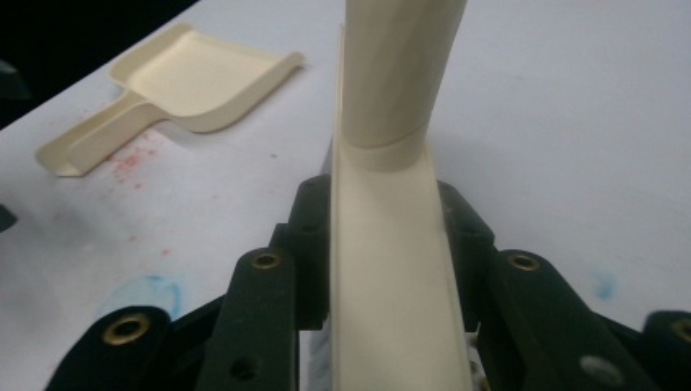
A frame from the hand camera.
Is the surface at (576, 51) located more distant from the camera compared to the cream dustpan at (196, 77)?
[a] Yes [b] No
[b]
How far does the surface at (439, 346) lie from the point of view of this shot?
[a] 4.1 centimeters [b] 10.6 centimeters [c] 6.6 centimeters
[c]
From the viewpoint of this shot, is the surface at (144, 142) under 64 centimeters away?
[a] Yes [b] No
[a]
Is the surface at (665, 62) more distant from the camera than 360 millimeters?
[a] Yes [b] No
[b]
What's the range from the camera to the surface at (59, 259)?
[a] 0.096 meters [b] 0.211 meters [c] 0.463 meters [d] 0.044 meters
[b]
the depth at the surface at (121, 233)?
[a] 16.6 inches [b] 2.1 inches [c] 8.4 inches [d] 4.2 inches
[c]
